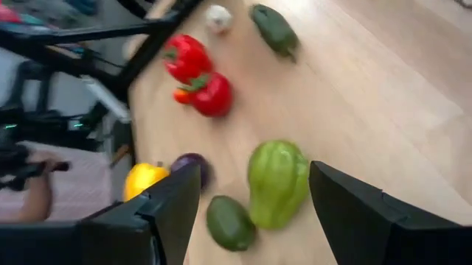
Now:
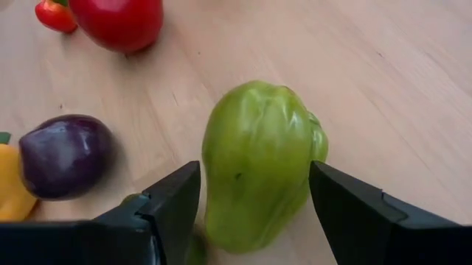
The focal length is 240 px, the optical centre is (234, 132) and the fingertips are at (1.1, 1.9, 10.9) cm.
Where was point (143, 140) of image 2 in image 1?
[224, 167]
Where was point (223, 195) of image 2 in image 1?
[255, 198]
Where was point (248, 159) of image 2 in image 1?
[264, 178]
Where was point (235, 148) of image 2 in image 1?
[259, 174]
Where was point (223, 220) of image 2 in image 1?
[256, 209]
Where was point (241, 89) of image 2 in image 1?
[262, 142]
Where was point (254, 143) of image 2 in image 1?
[266, 171]
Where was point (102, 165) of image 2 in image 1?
[204, 180]
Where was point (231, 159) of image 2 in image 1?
[257, 179]
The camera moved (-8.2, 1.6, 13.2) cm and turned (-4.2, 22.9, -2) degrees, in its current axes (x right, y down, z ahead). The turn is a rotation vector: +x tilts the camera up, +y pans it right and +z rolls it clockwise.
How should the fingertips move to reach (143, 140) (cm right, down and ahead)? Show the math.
Match in image 1: (224, 167)
Lens distortion: small
Without the rotation = (224, 167) rotated by (4.2, -22.9, 2) degrees = (120, 149)
Parallax in x = 120 - 143 = -23 px
Pixels from centre = 120 - 234 = -114 px
Depth = (focal length · move right - pixels from centre · move ahead) / parallax = (240 · (-8.2) - (-114) · 13.2) / (-23) = (-1968 - (-1504.8)) / (-23) = -463.2 / (-23) = 20.1 cm
Right of the camera = (x - centre x) · depth / focal length = (143 - 234) · 20.1 / 240 = -7.6 cm
Down from the camera = (y - centre y) · depth / focal length = (140 - 132) · 20.1 / 240 = 0.7 cm
Offset = (right, down, depth) - fingertips = (-7.6, 0.7, 20.1) - (1.1, 1.9, 10.9) = (-8.7, -1.2, 9.2) cm
Between the fingers? no
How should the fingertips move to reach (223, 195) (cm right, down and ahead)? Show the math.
Match in image 1: (255, 198)
Lens distortion: small
Without the rotation = (255, 198) rotated by (4.2, -22.9, 2) degrees = (155, 181)
Parallax in x = 155 - 223 = -68 px
Pixels from centre = 155 - 234 = -79 px
Depth = (focal length · move right - pixels from centre · move ahead) / parallax = (240 · (-8.2) - (-79) · 13.2) / (-68) = (-1968 - (-1042.8)) / (-68) = -925.2 / (-68) = 13.6 cm
Right of the camera = (x - centre x) · depth / focal length = (223 - 234) · 13.6 / 240 = -0.6 cm
Down from the camera = (y - centre y) · depth / focal length = (195 - 132) · 13.6 / 240 = 3.6 cm
Offset = (right, down, depth) - fingertips = (-0.6, 3.6, 13.6) - (1.1, 1.9, 10.9) = (-1.7, 1.7, 2.7) cm
Between the fingers? no
